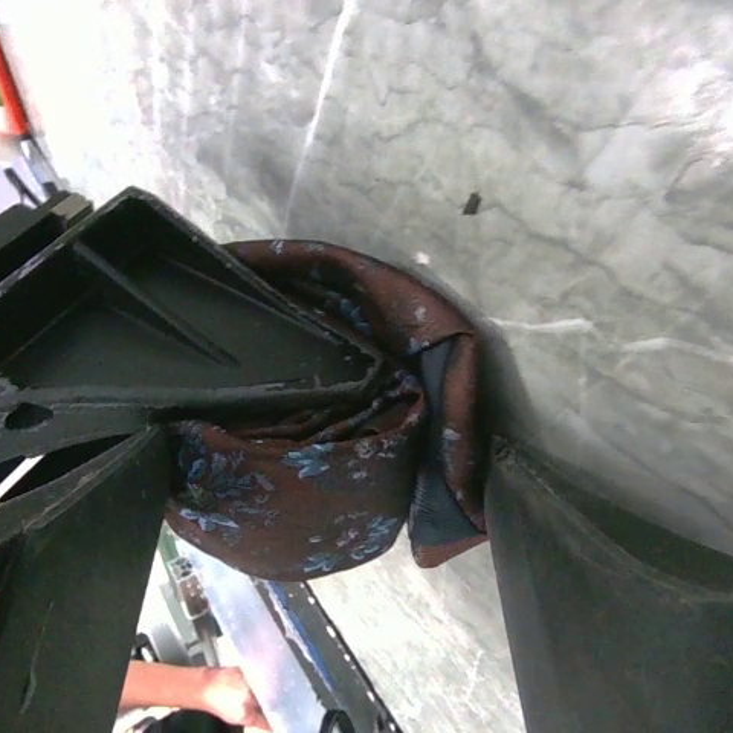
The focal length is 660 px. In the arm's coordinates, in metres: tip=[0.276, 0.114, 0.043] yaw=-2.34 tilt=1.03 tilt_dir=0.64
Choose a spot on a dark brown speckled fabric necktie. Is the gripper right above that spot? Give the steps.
Dark brown speckled fabric necktie: at (301, 489)
Going straight down, the gripper lands at: (443, 391)
Gap right in the picture ≈ 0.008 m, ignoring height (the point only appears left of the landing spot because of the viewpoint)
Gap up in the picture ≈ -0.001 m
Picture right, in the arm's axes = (cos(yaw), sin(yaw)) = (cos(-2.34), sin(-2.34)) = (-0.696, -0.718)
Picture up, in the arm's axes = (-sin(yaw), cos(yaw)) = (0.718, -0.696)
Move = gap right × picture right + gap up × picture up = 0.008 × (-0.696, -0.718) + (-0.001) × (0.718, -0.696) = (-0.006, -0.005) m
New position = tip + move = (0.276, 0.114) + (-0.006, -0.005) = (0.270, 0.109) m
Length of the move = √((-0.006)² + (-0.005)²) = 0.008 m
Lined up (within 0.02 m)? 0.008 < 0.02, so yes
